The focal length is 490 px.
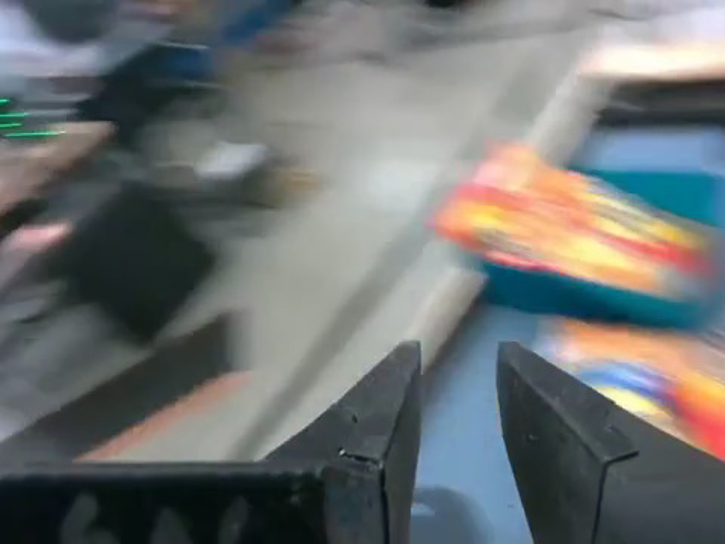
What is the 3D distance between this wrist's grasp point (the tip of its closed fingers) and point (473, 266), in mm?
317

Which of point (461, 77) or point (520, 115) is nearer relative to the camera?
point (520, 115)

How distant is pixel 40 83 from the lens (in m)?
2.587

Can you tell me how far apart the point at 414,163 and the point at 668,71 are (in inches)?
77.35

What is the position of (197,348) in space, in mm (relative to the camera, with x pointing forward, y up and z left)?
(2255, -339, 726)

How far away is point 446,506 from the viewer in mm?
273

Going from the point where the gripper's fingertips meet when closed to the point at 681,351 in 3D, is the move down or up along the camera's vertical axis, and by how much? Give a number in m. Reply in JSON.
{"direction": "down", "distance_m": 0.031}

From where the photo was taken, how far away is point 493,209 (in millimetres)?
404

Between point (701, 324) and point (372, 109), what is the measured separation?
3.071 metres

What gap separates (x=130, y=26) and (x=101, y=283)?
4.764 ft

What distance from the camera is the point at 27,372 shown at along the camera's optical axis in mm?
2638

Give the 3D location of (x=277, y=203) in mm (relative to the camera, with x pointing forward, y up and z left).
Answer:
(2895, 396, 482)

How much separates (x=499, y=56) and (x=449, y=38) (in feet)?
2.374

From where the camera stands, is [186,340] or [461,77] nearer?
[186,340]

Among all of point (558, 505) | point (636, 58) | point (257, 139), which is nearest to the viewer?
point (558, 505)

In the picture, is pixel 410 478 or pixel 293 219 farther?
pixel 293 219

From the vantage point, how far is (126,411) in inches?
84.75

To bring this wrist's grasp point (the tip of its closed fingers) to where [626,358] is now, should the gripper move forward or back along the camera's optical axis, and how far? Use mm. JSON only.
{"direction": "forward", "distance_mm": 202}

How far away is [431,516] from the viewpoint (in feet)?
0.937

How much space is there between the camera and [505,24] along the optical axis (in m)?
3.098

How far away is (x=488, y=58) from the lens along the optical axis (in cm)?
287.3

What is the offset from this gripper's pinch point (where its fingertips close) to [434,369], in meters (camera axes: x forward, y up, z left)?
(0.314, -0.065, -0.041)

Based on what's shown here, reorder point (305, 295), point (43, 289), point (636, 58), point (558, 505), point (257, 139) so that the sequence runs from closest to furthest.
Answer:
1. point (558, 505)
2. point (636, 58)
3. point (305, 295)
4. point (43, 289)
5. point (257, 139)

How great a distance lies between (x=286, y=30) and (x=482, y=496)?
15.895 feet

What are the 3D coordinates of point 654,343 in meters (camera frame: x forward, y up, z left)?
(0.305, -0.048, -0.195)

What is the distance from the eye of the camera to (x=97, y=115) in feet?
9.142

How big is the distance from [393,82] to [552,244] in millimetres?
3228
